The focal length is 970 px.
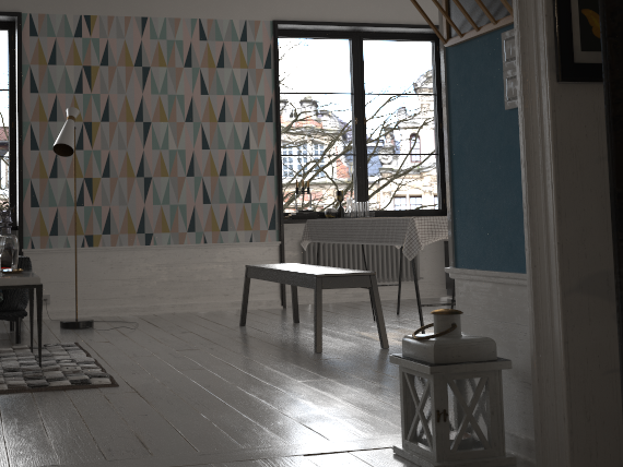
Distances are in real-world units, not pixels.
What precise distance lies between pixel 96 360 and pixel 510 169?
3.07 meters

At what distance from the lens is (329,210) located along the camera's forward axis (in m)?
9.02

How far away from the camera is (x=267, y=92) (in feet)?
28.7

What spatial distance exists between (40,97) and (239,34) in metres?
1.89

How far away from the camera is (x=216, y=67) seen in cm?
860

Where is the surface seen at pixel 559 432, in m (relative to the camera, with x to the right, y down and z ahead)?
(0.73, 0.58, 3.01)

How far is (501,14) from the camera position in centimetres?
322

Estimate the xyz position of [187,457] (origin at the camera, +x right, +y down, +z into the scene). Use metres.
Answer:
(-0.42, 0.74, 3.28)

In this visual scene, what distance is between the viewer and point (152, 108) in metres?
8.40

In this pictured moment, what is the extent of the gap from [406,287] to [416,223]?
366 cm

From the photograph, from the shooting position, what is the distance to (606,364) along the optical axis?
3018 mm

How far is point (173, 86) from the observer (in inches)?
333

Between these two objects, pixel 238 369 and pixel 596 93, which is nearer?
pixel 596 93

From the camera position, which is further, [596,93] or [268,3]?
[268,3]

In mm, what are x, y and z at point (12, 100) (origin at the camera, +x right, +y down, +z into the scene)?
(-2600, -1148, 8176)

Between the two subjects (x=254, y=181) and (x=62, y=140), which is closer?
(x=62, y=140)

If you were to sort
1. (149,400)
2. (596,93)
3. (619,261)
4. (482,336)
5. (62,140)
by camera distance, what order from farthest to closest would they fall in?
(62,140) > (149,400) > (482,336) > (596,93) > (619,261)

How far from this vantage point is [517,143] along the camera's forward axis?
3189mm

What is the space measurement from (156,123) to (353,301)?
255 centimetres

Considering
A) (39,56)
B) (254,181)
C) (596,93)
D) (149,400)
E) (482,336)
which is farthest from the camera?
(254,181)

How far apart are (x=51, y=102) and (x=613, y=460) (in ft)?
20.4

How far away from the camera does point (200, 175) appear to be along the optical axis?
8553 millimetres

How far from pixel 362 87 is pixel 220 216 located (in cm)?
193
